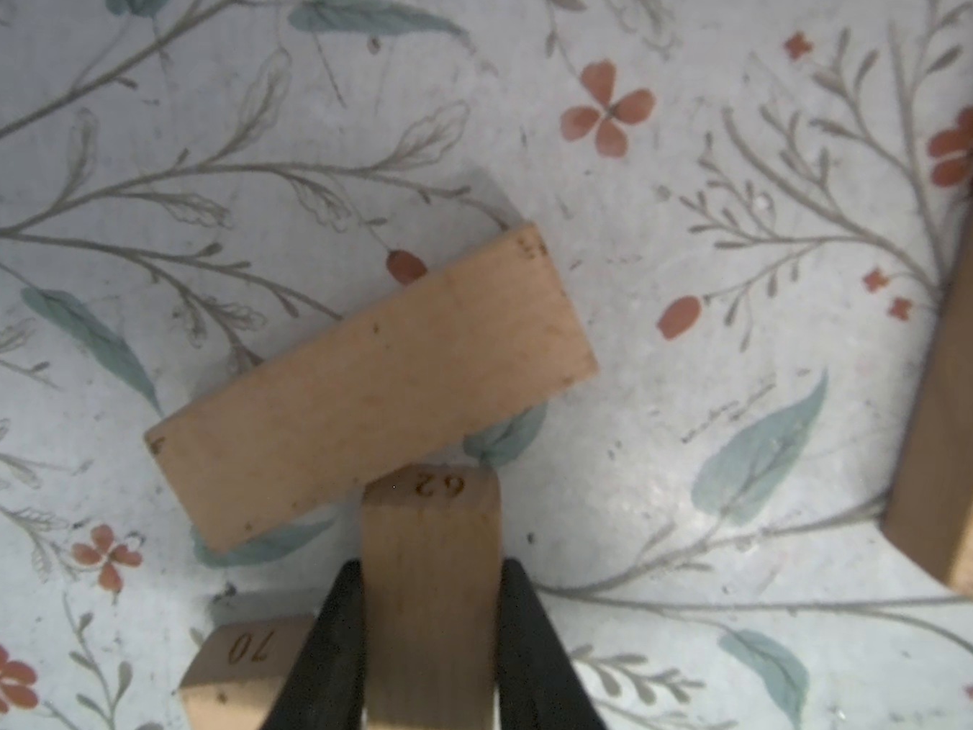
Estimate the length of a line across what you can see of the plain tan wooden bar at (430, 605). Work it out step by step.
Real size ≈ 2.3 cm
Edges: (365, 606), (496, 604)
Size in pixels = sqrt((496 - 365)^2 + (606 - 604)^2) = 131 px
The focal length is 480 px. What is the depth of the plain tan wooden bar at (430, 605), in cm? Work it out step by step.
Depth = focal length * real size / size in pixels = 480 * 2.3 / 131 = 8.4 cm
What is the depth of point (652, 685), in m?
0.099
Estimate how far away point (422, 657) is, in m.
0.085
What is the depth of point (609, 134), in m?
0.080
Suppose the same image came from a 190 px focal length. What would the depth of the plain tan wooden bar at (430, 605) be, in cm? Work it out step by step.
Depth = focal length * real size / size in pixels = 190 * 2.3 / 131 = 3.3 cm
